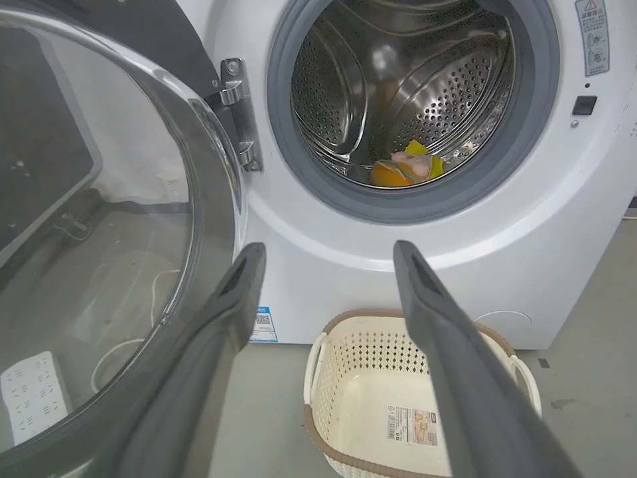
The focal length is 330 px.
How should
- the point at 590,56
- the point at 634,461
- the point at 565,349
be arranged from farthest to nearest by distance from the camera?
the point at 565,349
the point at 634,461
the point at 590,56

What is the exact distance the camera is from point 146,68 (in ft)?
0.63

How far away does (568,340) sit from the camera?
25.17 inches

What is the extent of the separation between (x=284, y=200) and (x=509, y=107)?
329 mm

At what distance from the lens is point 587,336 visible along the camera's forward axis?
2.103ft

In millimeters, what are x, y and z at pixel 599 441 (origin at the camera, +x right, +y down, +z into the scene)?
(461, 335, 490)

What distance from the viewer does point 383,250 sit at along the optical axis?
1.685 feet

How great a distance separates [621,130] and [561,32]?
0.449 feet

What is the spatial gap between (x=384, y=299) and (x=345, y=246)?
4.77 inches

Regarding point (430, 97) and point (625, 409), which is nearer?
point (625, 409)

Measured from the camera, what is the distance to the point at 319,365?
1.664 feet

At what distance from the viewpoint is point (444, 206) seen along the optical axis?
45.8 cm

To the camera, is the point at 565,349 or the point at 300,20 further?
the point at 565,349

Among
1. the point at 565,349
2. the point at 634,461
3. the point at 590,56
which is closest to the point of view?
the point at 590,56

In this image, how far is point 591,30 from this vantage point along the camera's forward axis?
30.6 centimetres

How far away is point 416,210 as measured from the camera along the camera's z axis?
471 millimetres

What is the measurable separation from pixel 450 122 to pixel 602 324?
22.02 inches

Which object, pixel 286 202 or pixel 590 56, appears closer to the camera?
pixel 590 56

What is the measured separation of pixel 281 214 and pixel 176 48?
0.26m

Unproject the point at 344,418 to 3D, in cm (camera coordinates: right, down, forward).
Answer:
(4.4, 31.6, 56.7)

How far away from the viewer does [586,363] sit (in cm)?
59.8

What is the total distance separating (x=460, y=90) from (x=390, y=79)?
15.5 cm

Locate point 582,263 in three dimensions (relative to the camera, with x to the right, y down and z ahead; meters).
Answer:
(0.401, 0.039, 0.463)
